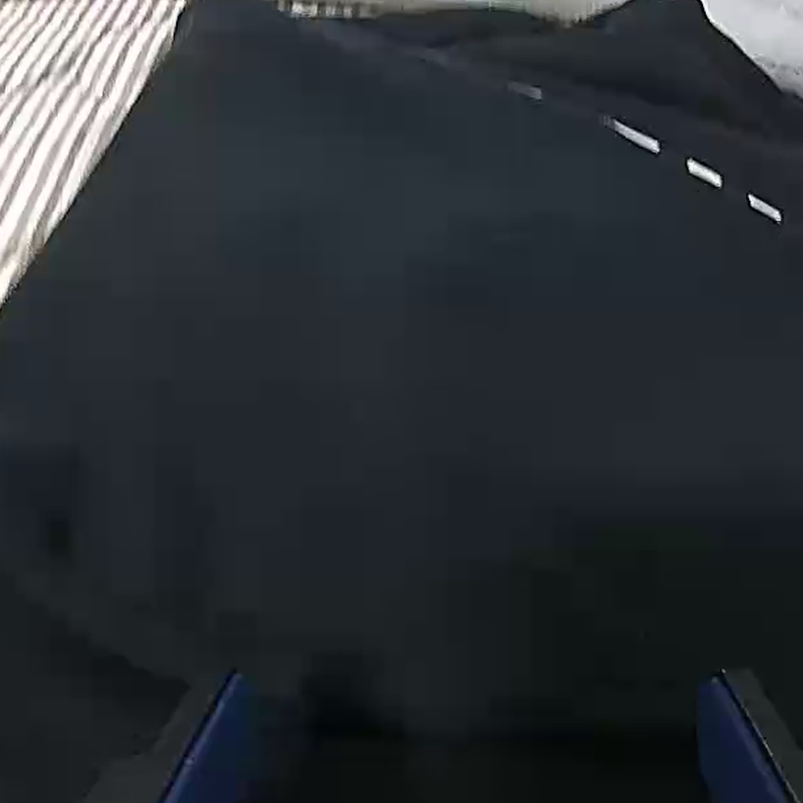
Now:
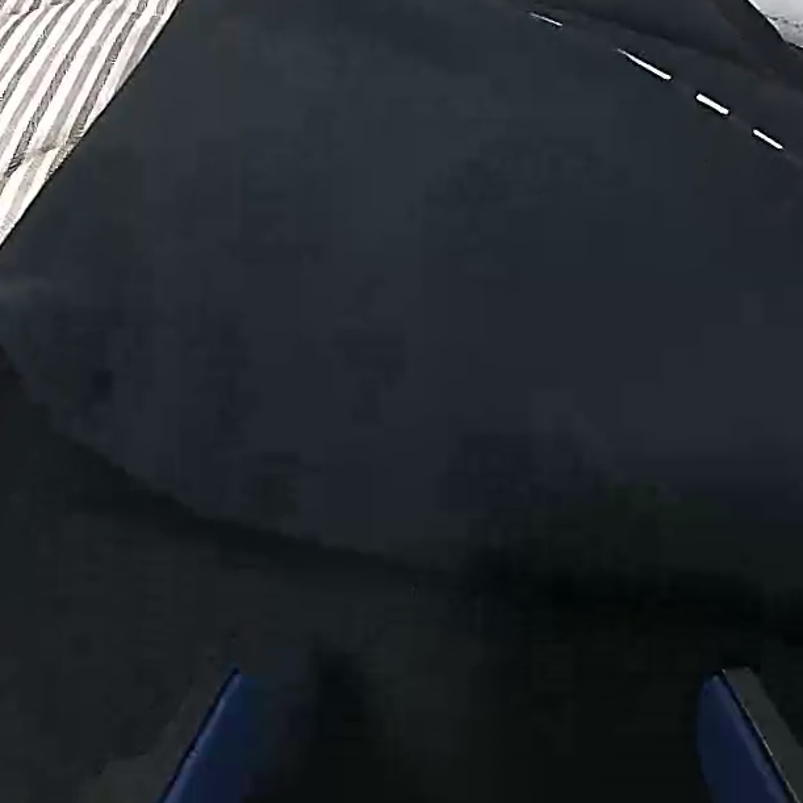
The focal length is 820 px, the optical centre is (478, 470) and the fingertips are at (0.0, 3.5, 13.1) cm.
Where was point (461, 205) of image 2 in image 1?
[438, 293]
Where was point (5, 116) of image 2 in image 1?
out of view
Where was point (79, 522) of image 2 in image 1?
[44, 688]
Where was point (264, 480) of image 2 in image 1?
[231, 622]
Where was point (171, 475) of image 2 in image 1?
[135, 625]
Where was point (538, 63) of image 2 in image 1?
[517, 136]
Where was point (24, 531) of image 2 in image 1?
out of view
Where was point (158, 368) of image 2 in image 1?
[118, 505]
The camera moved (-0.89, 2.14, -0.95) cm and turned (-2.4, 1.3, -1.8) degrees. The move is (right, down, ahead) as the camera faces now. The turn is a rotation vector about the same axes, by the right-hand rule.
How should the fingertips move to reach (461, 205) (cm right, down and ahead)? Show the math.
In image 1: (438, 293)
Lens distortion: too large to triangulate
Depth ≈ 20.0 cm
Right of the camera ≈ -0.4 cm
Down from the camera ≈ -6.7 cm
Offset = (right, down, depth) - fingertips = (-0.4, -6.7, 20.0) - (0.0, 3.5, 13.1) = (-0.4, -10.2, 6.9) cm
Is that point where the fingertips would close? no
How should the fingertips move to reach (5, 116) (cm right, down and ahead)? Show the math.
In image 1: out of view, so can't triangulate
Depth ≈ 21.1 cm
Right of the camera ≈ -15.1 cm
Down from the camera ≈ -11.3 cm
Offset = (right, down, depth) - fingertips = (-15.1, -11.3, 21.1) - (0.0, 3.5, 13.1) = (-15.1, -14.8, 8.0) cm
Is that point where the fingertips would close? no
